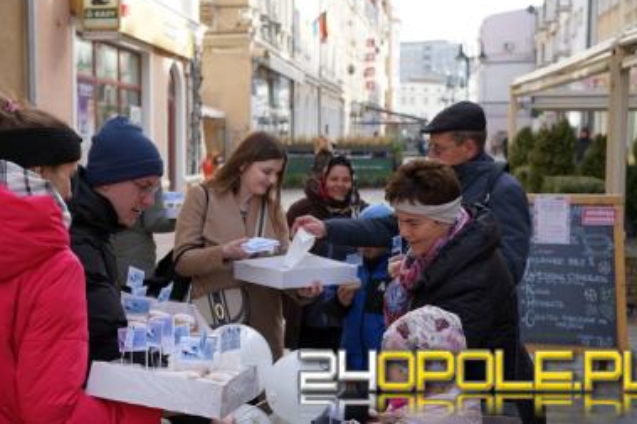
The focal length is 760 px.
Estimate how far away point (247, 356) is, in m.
3.03
